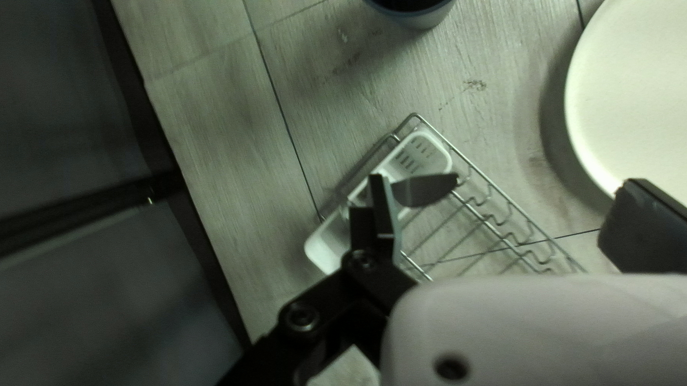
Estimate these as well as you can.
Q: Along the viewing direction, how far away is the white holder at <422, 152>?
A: 316mm
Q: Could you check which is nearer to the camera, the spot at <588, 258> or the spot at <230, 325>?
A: the spot at <588, 258>
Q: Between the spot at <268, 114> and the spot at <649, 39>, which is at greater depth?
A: the spot at <268, 114>
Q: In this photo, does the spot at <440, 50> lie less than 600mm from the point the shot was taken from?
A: yes
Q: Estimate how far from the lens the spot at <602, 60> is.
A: 352mm
